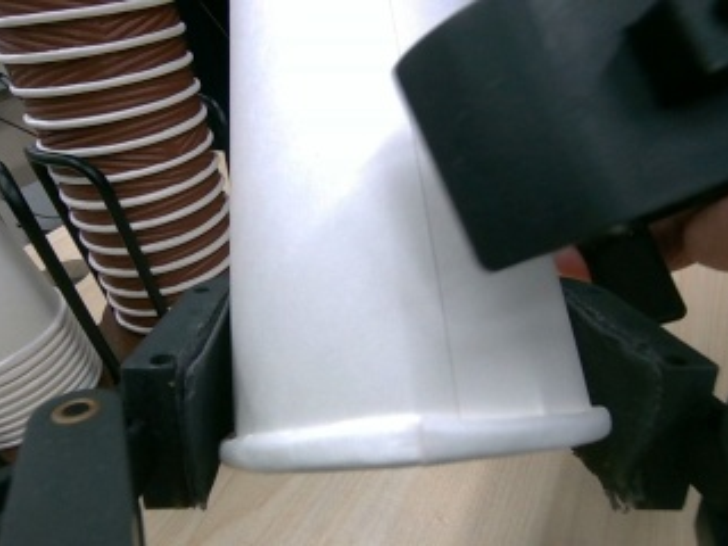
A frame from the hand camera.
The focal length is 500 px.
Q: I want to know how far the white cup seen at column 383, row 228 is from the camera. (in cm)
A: It's about 6.7 cm away.
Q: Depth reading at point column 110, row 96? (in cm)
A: Roughly 21.9 cm from the viewpoint.
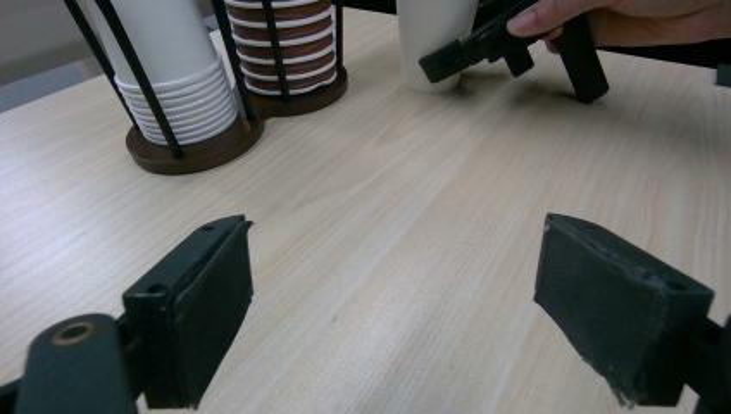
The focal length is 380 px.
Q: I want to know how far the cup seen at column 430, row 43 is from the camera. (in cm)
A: It's about 31.0 cm away.
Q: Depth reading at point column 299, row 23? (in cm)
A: Roughly 28.5 cm from the viewpoint.
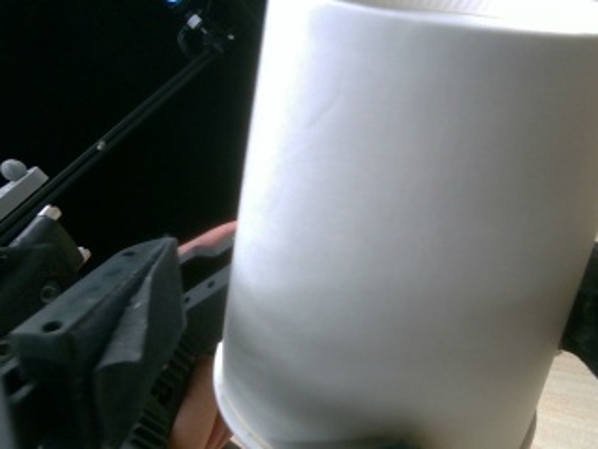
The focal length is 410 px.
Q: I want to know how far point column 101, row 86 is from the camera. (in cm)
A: It's about 133.6 cm away.
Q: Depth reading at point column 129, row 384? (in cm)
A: Roughly 5.9 cm from the viewpoint.
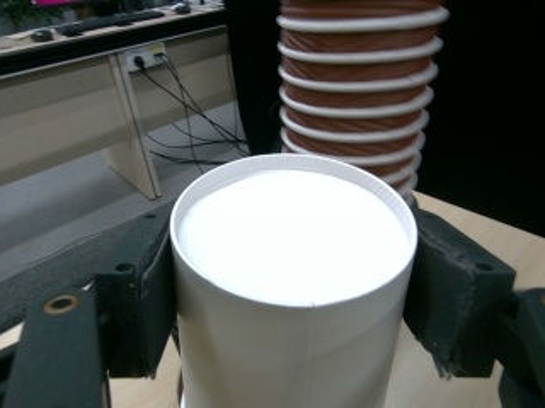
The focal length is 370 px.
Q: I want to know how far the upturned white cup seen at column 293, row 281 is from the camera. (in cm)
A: It's about 6.7 cm away.
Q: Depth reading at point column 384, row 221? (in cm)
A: Roughly 8.2 cm from the viewpoint.
